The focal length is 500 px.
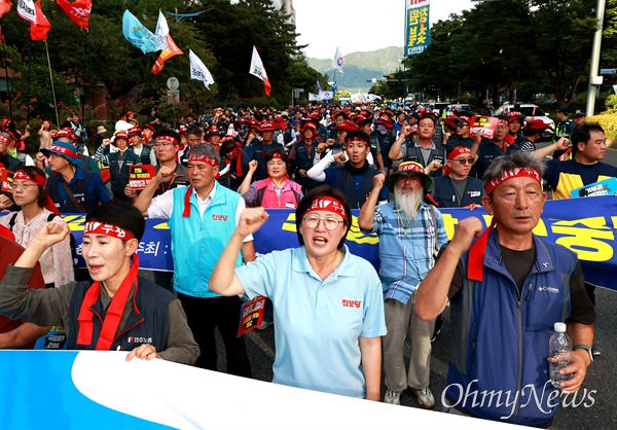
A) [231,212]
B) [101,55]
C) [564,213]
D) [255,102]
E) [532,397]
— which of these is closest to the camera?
[532,397]

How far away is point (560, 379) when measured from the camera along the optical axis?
7.30 ft

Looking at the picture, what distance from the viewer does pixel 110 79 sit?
31.6 m

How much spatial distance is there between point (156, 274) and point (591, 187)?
4.61 m

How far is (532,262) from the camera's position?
2.33 metres

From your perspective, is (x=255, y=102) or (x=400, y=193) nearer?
(x=400, y=193)

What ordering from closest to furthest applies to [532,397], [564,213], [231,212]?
[532,397] < [231,212] < [564,213]

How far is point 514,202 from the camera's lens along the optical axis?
2.36 m

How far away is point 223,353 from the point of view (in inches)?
199

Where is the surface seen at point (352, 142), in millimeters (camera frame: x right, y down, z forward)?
(475, -789, 5387)

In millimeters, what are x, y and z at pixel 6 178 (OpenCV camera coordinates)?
(-3276, -396, 5375)

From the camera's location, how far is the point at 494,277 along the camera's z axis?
2295mm

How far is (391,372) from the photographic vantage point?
160 inches

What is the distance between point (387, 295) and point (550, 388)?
70.5 inches

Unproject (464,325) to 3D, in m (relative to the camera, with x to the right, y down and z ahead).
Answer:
(0.75, 0.53, 2.37)

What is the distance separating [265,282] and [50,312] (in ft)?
3.68

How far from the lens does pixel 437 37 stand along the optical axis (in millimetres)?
62531

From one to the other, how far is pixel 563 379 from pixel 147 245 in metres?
3.92

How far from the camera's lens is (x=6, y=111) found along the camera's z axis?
22984 mm

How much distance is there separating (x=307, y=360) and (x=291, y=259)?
1.68 feet

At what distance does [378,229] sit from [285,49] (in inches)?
2145

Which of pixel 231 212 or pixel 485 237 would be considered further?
pixel 231 212

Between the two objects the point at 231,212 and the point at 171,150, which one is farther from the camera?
the point at 171,150
